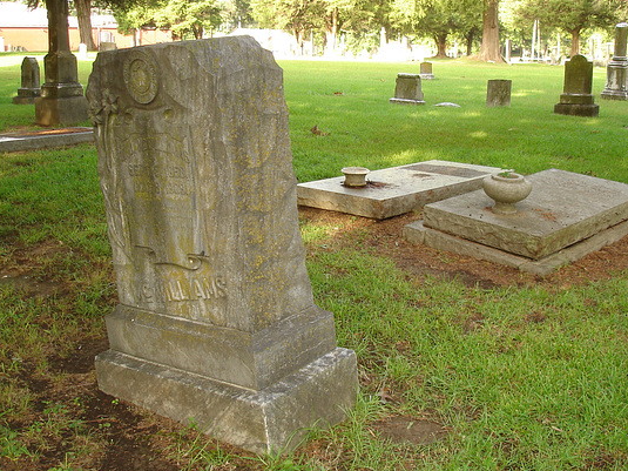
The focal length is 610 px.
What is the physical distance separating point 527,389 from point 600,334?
40.0 inches

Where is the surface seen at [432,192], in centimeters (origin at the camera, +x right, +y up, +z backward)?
(134, 49, -686)

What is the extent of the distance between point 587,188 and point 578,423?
4.17 meters

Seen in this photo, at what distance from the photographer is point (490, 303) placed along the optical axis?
14.8ft

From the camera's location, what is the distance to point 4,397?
3377mm

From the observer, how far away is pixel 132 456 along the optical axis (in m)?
2.96

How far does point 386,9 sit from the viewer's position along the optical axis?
175ft

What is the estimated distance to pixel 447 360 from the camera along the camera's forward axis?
3.66 meters

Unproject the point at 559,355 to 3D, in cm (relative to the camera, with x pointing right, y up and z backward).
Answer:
(152, -74, -373)

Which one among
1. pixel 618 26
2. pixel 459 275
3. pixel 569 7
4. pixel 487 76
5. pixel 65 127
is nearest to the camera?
pixel 459 275

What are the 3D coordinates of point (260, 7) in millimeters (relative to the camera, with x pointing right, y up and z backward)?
(-5097, 21567, -58434)

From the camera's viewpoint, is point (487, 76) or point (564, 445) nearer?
point (564, 445)

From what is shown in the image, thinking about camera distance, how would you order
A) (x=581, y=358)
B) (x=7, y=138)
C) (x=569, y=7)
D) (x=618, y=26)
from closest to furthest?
(x=581, y=358) < (x=7, y=138) < (x=618, y=26) < (x=569, y=7)

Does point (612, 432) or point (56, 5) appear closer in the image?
point (612, 432)

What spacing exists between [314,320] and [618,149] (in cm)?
860

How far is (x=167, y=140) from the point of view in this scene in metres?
3.01

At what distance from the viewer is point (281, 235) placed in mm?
3076

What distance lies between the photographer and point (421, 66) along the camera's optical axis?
82.6 ft

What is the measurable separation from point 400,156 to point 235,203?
6.90 m

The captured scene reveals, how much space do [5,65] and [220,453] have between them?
35.4 m

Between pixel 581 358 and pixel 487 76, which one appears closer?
pixel 581 358

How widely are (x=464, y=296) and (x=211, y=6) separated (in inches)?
2048

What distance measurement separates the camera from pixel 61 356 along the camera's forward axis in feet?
12.9
